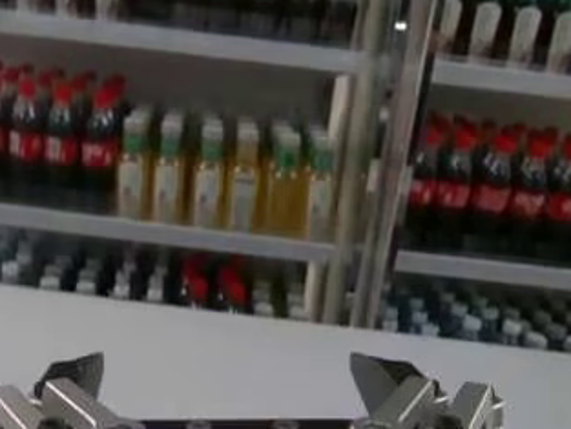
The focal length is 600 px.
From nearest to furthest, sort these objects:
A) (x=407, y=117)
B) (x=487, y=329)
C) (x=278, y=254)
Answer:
(x=407, y=117) < (x=278, y=254) < (x=487, y=329)

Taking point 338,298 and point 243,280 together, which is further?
point 243,280

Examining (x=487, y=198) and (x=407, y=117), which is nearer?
(x=407, y=117)

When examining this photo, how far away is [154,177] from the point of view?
1.131 metres

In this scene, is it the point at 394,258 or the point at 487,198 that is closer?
the point at 394,258

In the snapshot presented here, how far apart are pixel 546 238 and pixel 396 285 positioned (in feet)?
1.084

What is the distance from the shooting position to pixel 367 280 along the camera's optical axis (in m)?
1.085

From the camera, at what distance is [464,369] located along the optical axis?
600mm

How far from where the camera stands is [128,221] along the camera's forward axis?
1.119m

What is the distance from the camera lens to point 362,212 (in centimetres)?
109.0

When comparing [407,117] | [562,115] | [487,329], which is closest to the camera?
[407,117]

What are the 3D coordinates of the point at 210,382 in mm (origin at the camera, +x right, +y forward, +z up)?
(-63, 497, -140)

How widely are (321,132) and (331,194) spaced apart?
13.1cm

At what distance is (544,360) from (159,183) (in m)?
0.720

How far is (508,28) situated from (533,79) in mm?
109

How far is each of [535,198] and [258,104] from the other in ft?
2.032

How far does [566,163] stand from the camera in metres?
1.229

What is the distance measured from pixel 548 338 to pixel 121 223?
0.904 metres

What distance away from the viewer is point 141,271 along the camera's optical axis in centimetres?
127.8

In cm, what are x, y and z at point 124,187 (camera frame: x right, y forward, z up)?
(-30.7, 111.8, 5.2)

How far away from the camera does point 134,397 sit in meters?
0.457

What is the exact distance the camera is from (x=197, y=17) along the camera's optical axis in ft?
3.603

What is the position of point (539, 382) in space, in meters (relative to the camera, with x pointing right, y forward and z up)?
(0.235, 0.605, -0.158)
